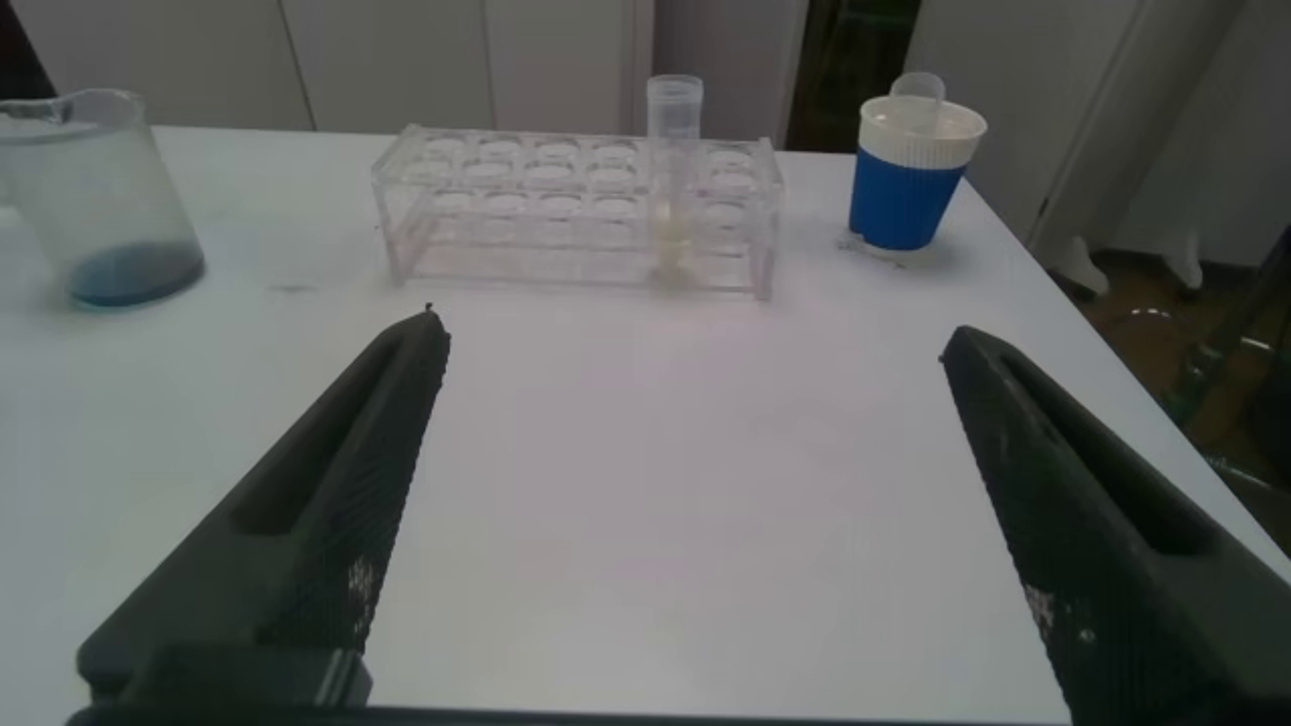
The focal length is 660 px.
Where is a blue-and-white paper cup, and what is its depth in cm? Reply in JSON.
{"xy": [920, 132], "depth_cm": 40.6}
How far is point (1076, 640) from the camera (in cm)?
8.1
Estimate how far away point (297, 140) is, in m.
0.589
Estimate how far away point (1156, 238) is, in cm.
181.0
